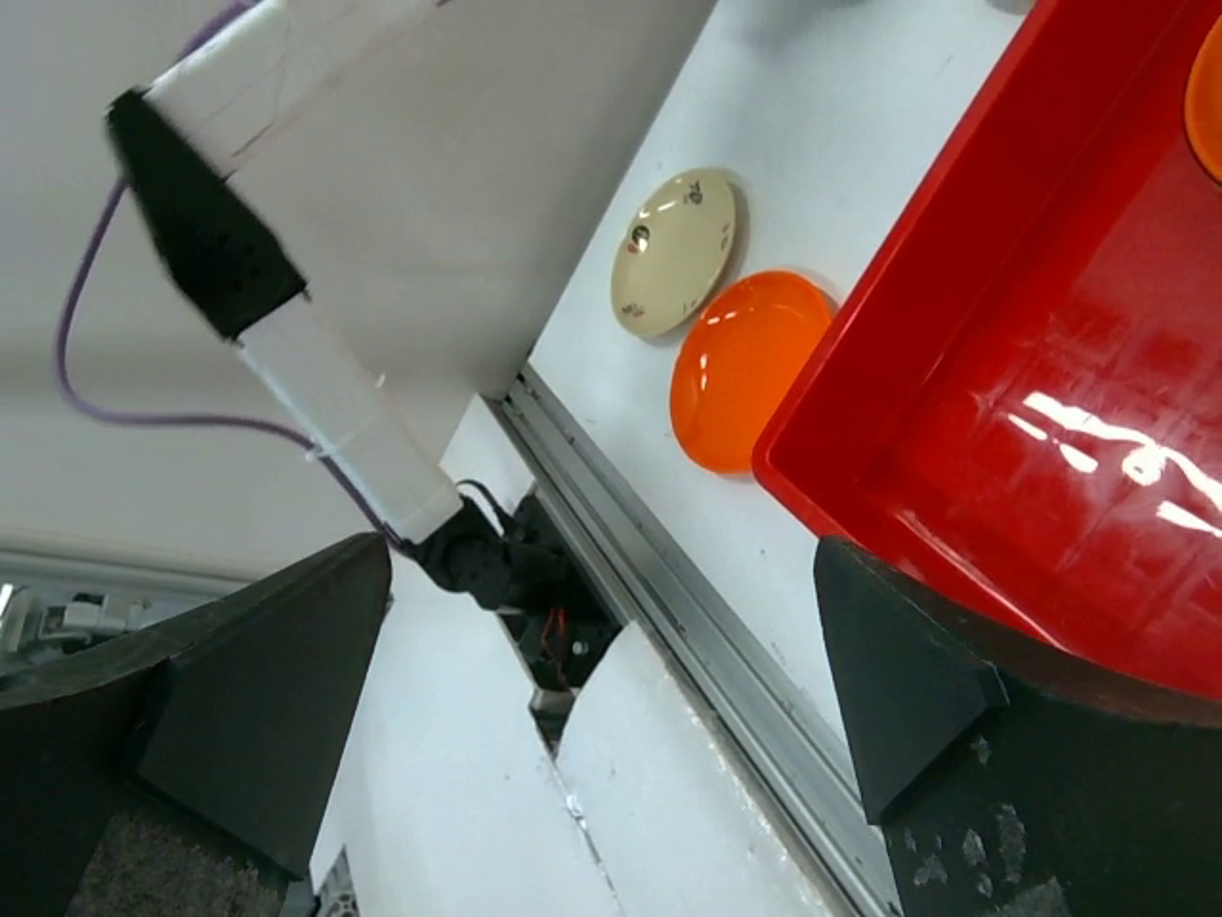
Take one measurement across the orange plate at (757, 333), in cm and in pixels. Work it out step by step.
Real size ~ 14.8 cm
Edges: (689, 455), (788, 274)
Size in pixels = sqrt((788 - 689)**2 + (455 - 274)**2) = 206 px
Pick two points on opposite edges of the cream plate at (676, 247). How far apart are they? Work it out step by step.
Real size ~ 15.2 cm
Edges: (633, 333), (714, 171)
Size in pixels = sqrt((714 - 633)**2 + (333 - 171)**2) = 181 px
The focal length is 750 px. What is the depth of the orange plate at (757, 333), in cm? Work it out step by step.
Depth = focal length * real size / size in pixels = 750 * 14.8 / 206 = 53.9 cm
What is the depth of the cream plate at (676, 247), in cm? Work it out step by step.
Depth = focal length * real size / size in pixels = 750 * 15.2 / 181 = 63.0 cm
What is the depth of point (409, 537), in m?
0.546
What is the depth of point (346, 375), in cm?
48.7
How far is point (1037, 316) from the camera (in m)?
0.396
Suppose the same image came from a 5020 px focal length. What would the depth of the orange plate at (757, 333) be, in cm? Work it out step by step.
Depth = focal length * real size / size in pixels = 5020 * 14.8 / 206 = 360.7 cm
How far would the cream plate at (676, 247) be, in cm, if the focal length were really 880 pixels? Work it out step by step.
Depth = focal length * real size / size in pixels = 880 * 15.2 / 181 = 73.9 cm
